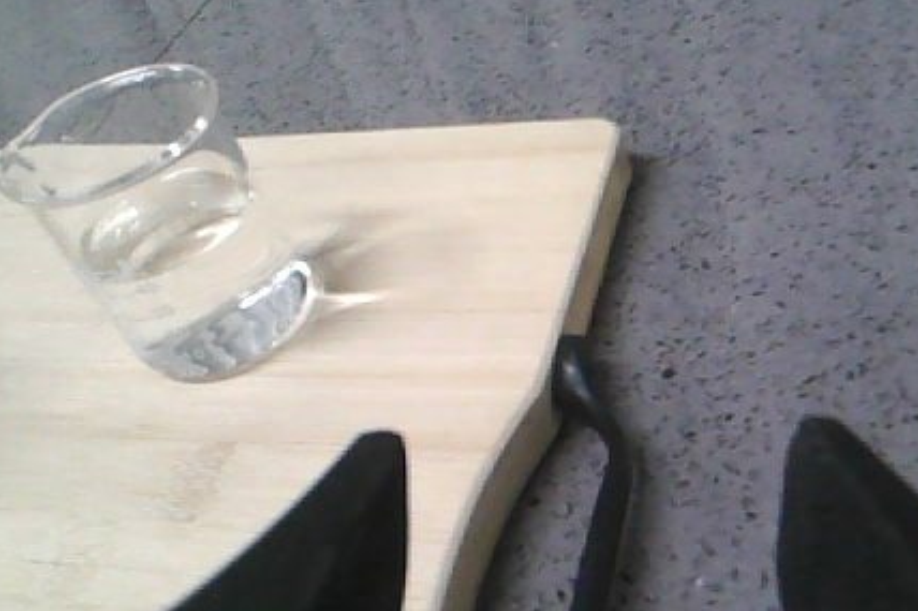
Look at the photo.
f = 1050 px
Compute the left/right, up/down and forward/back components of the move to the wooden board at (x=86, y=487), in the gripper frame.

Left 0.111 meters / down 0.065 meters / forward 0.097 meters.

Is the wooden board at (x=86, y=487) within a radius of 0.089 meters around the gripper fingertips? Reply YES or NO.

NO.

